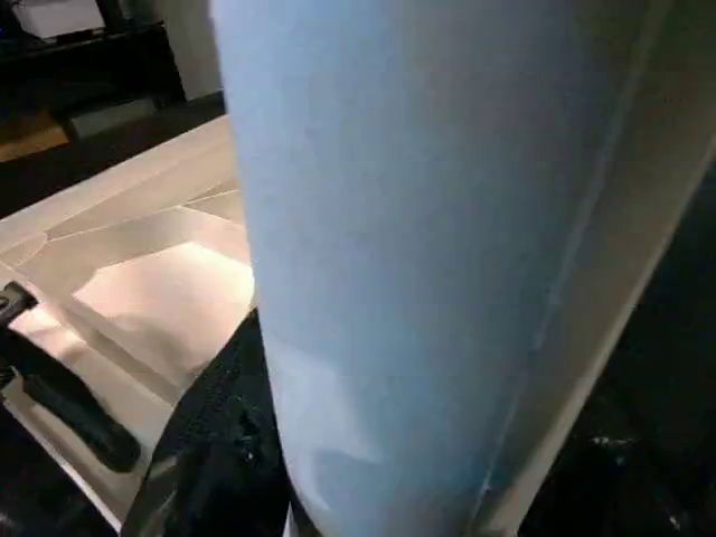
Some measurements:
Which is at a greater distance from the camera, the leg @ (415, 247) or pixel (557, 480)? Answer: pixel (557, 480)
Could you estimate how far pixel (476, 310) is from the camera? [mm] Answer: 49 mm
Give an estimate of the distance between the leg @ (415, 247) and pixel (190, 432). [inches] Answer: 1.9 in
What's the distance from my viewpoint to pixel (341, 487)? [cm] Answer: 6.7 cm
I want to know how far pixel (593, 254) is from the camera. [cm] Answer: 4.7 cm
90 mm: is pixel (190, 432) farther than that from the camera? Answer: no
